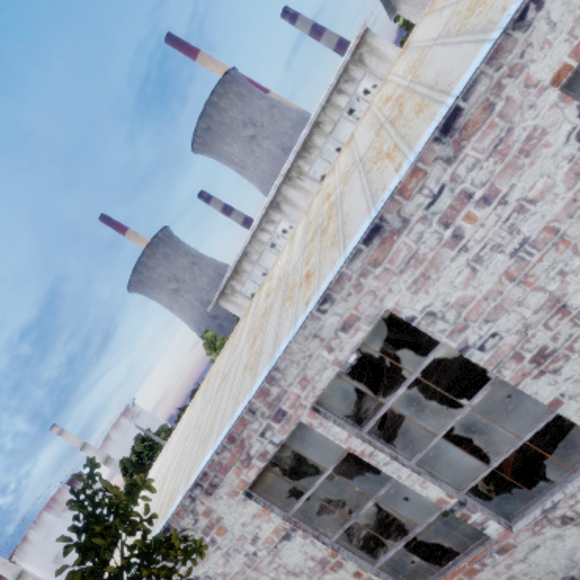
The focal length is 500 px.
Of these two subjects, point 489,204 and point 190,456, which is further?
point 190,456

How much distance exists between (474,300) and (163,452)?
11.3m

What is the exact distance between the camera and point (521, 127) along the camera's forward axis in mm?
5192

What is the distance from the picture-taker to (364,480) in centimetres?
1059

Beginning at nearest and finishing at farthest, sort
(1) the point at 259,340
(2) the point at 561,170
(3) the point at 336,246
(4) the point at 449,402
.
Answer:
(2) the point at 561,170
(3) the point at 336,246
(1) the point at 259,340
(4) the point at 449,402

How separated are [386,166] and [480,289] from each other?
5.75 ft

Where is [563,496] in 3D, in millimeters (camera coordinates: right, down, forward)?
(3349, 2595, 6474)

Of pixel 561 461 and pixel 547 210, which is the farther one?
pixel 561 461

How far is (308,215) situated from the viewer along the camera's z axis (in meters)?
10.9

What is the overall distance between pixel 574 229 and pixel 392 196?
1764 millimetres

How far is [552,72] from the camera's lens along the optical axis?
501 cm

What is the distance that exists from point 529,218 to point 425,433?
4374 mm

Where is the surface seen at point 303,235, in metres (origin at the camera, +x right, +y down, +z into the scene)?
(0.20, -0.99, 9.92)

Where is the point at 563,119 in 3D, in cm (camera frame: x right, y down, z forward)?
(245, -151, 512)

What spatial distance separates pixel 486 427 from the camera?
10991mm

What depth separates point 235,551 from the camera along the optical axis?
7.84m

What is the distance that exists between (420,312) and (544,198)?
63.8 inches

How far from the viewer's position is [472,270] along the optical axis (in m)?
5.71

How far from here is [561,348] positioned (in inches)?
230

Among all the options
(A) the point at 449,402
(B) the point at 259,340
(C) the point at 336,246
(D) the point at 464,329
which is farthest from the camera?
(A) the point at 449,402

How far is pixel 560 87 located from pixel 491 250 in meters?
1.55

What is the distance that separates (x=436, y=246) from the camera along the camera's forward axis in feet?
18.6

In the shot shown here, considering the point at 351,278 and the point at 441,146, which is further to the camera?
the point at 351,278
